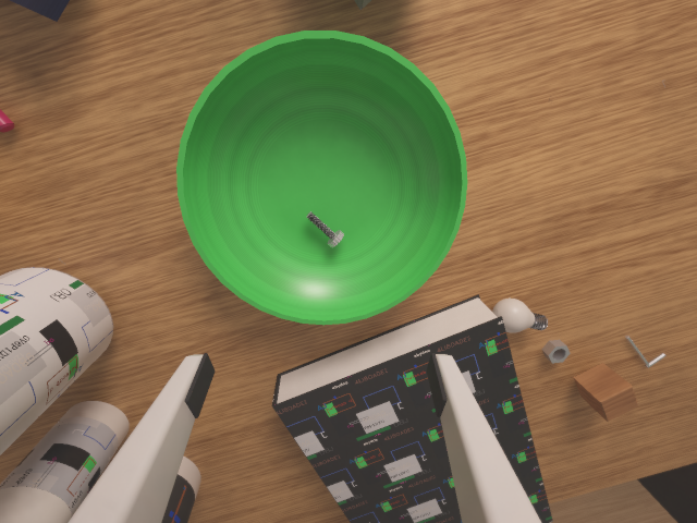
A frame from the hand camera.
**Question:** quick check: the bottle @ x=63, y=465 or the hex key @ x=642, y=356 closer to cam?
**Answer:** The bottle, it seems.

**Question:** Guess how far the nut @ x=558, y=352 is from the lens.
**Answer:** Estimated at 261 mm.

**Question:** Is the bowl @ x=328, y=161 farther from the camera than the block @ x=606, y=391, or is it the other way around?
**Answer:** The block, by depth.

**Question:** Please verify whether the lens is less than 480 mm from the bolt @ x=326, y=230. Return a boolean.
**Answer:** True

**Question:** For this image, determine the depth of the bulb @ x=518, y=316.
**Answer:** 218 mm.

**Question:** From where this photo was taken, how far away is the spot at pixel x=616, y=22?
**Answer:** Roughly 180 mm from the viewpoint.

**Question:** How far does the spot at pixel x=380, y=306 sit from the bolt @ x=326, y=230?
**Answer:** 58 mm or so.

